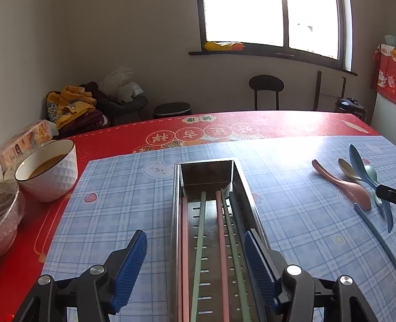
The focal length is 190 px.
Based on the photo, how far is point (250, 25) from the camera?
45.42 inches

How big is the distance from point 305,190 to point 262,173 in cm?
8.2

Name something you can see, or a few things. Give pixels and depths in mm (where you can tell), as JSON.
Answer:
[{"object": "long steel tray", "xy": [176, 199], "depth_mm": 226}, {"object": "dark blue chopstick", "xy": [237, 210], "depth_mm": 252}, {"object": "black stool", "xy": [266, 86], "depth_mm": 1192}, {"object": "snack box", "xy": [26, 143]}]

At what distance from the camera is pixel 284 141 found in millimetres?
426

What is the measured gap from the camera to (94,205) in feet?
0.912

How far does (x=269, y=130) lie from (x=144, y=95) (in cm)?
95.2

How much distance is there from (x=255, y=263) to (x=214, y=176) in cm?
21.9

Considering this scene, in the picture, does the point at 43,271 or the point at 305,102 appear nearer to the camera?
the point at 43,271

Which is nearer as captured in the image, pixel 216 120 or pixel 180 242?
pixel 180 242

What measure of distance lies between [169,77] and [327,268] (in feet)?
4.079

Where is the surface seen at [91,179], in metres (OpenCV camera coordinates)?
(-0.209, 0.033, 0.338)

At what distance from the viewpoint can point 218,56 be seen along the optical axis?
3.730ft

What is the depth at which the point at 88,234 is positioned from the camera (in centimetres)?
22.7

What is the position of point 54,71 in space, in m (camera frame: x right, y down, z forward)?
(-0.773, -0.520, 0.764)

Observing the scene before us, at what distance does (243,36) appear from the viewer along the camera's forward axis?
119.7 cm

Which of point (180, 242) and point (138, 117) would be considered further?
point (138, 117)

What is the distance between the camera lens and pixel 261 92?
1.256 metres

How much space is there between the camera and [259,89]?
47.76 inches
